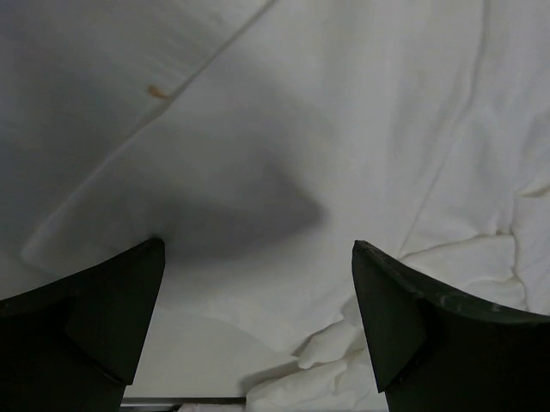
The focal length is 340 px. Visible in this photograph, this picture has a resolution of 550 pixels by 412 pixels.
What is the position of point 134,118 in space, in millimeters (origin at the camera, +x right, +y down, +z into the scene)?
(-44, -30, 111)

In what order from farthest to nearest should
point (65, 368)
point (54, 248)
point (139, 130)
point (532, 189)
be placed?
1. point (532, 189)
2. point (54, 248)
3. point (139, 130)
4. point (65, 368)

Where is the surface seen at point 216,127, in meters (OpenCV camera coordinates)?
(-0.019, -0.029, 0.120)

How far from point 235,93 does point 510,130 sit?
0.441ft

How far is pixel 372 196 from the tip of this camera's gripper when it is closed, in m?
0.063

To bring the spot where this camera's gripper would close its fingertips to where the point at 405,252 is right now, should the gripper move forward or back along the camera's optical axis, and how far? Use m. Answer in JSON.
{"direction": "forward", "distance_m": 0.054}

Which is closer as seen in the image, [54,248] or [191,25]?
[191,25]

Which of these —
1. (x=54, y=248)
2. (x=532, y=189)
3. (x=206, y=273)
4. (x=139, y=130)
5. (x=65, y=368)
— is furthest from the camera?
(x=532, y=189)

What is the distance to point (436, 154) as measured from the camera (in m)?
0.158

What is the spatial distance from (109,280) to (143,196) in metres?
0.040

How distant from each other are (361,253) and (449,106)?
73mm

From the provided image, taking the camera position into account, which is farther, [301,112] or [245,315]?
[245,315]

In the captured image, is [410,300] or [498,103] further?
[498,103]

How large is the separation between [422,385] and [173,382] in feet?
0.653

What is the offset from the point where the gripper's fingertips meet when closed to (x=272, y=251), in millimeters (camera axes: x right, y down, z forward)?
(8, 4, 22)

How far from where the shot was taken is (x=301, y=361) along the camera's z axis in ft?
0.845

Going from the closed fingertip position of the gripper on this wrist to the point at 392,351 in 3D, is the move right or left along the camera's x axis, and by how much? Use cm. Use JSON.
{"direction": "right", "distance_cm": 4.2}

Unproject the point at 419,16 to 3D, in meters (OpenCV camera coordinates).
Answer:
(0.051, -0.065, 0.113)

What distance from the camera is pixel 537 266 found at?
25.1 centimetres

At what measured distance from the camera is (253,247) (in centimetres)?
16.5

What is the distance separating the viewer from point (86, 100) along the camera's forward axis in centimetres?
10.4

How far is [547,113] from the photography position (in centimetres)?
15.9

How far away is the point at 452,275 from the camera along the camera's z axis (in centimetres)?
22.7

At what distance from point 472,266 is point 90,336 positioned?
0.758ft

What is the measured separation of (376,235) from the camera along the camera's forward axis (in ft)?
0.608

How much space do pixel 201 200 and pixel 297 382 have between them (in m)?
0.192

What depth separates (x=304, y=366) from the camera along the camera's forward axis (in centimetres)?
25.9
